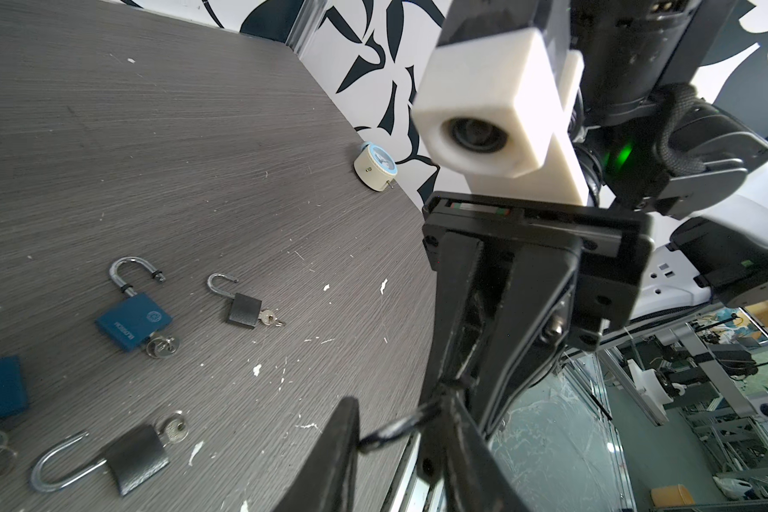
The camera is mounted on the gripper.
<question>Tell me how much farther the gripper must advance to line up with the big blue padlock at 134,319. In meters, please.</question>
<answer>about 0.13 meters</answer>
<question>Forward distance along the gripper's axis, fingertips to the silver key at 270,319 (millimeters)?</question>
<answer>about 205 millimeters</answer>
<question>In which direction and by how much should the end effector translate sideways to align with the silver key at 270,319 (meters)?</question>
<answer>left by 0.14 meters</answer>
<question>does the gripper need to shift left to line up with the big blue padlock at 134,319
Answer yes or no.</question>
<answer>yes</answer>
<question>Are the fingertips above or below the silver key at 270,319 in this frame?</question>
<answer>below</answer>
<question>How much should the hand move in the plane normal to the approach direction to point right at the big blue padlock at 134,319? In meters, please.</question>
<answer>left by 0.22 meters, then down by 0.07 meters</answer>
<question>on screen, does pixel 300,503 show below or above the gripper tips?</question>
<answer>below</answer>
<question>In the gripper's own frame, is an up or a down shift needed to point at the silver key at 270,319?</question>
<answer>down</answer>
